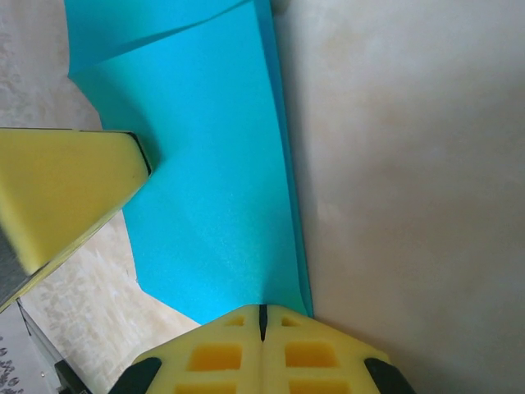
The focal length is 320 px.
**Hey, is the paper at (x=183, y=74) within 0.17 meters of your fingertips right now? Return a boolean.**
true

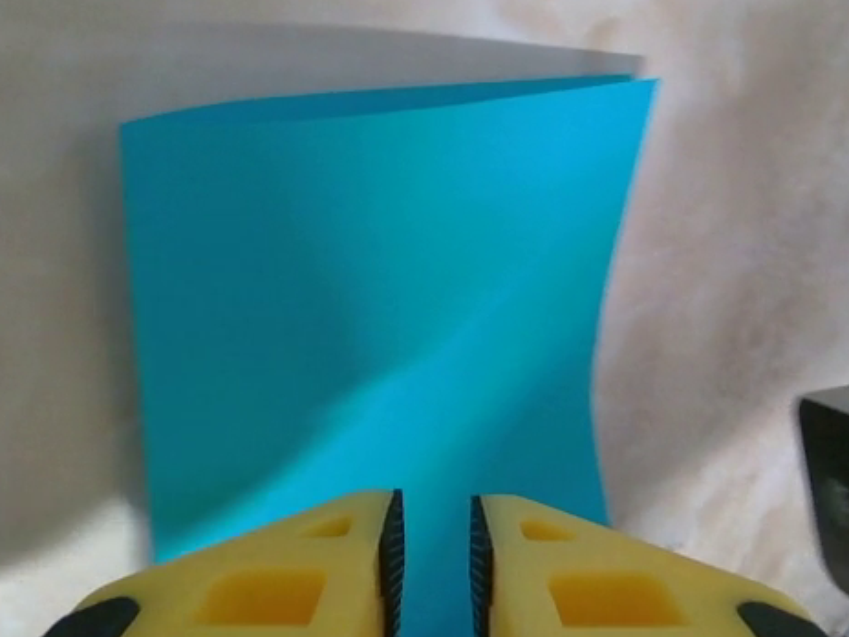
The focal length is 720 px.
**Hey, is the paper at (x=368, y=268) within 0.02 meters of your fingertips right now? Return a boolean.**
false

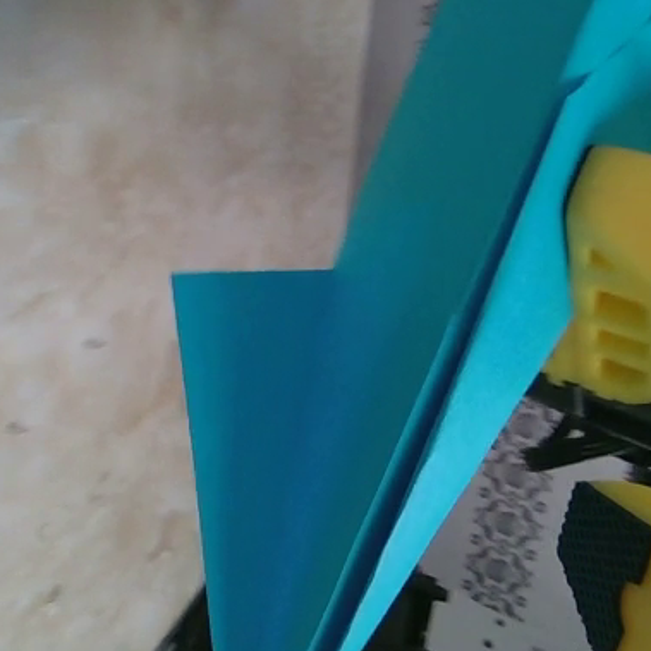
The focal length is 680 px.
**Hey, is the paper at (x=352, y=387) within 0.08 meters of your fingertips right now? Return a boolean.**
true

